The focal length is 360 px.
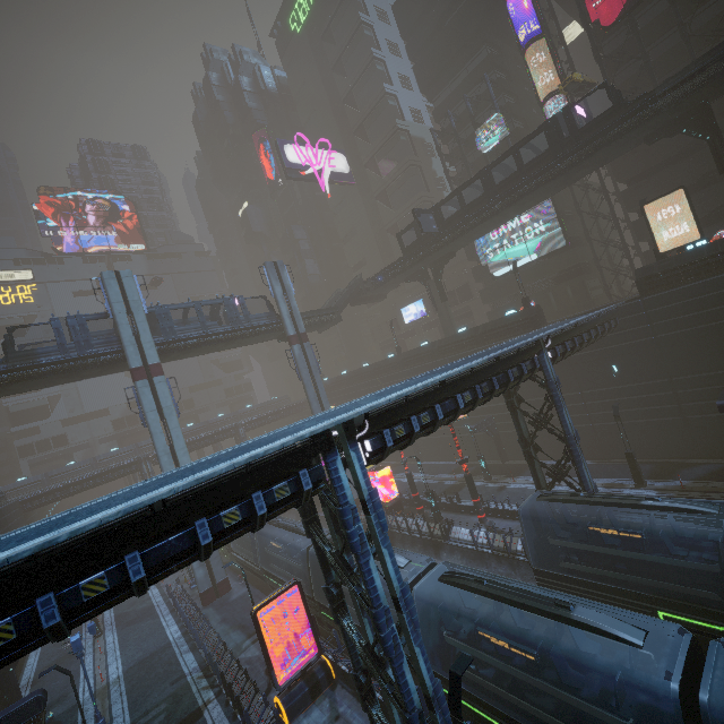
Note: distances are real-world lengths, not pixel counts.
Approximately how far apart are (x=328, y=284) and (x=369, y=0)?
47.1 m

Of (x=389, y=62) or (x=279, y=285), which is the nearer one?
(x=279, y=285)

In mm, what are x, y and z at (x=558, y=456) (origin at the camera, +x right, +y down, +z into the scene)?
(17994, 8660, 33188)

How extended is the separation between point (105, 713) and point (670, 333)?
41.5 m

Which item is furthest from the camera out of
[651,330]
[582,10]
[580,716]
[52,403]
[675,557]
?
[52,403]

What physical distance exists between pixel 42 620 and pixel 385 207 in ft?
209

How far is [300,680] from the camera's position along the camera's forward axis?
16.3 m

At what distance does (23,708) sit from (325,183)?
6411cm

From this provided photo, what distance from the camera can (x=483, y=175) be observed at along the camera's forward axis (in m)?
32.8

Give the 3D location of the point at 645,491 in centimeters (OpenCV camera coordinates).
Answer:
(1854, 848, 2369)

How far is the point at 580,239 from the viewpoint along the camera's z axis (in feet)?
132

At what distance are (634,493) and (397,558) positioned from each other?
18.4 m

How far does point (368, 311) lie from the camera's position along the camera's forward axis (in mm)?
70625

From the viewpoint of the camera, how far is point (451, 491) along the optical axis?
34.0 meters

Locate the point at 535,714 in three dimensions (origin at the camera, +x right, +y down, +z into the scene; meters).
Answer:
(4.90, 9.95, 10.22)

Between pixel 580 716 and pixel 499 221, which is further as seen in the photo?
pixel 499 221

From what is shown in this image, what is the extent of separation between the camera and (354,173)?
64.9 meters

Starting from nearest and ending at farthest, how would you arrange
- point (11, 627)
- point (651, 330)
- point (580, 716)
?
point (11, 627) < point (580, 716) < point (651, 330)

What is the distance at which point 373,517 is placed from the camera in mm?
10758

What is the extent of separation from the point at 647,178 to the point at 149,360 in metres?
45.4

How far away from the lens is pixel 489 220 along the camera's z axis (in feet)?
113

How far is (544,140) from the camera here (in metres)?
43.9

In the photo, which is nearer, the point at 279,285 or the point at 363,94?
the point at 279,285
